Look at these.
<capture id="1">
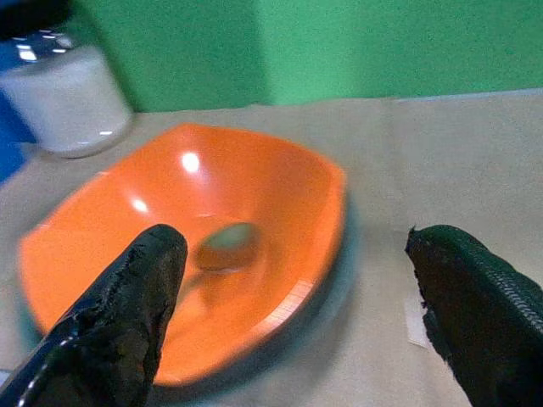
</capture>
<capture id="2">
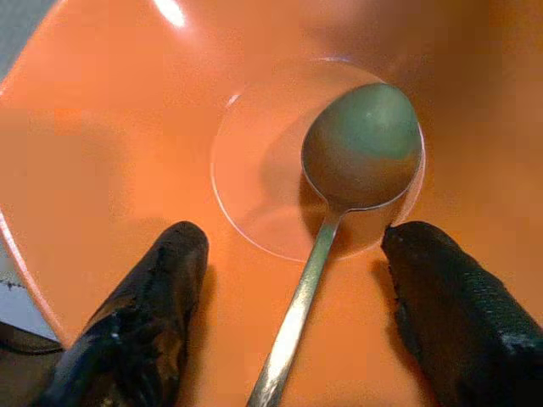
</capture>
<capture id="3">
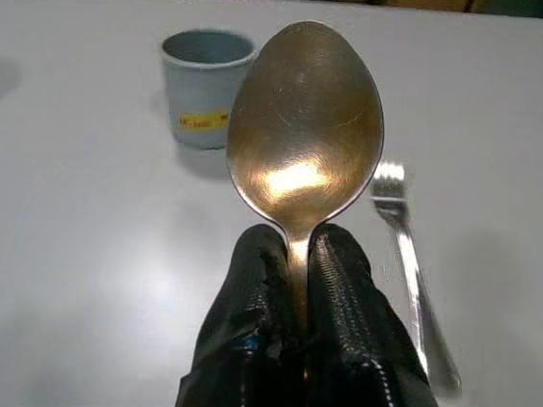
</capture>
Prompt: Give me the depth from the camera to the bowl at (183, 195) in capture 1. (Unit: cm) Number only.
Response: 27.6

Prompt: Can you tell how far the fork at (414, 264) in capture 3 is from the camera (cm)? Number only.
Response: 25.9

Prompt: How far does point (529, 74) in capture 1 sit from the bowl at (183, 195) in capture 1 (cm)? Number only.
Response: 35.8

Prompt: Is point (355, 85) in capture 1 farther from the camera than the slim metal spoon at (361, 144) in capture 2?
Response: Yes.

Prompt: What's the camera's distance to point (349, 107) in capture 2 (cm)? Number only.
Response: 12.1

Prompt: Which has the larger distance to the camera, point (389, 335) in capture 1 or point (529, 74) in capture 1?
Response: point (529, 74) in capture 1

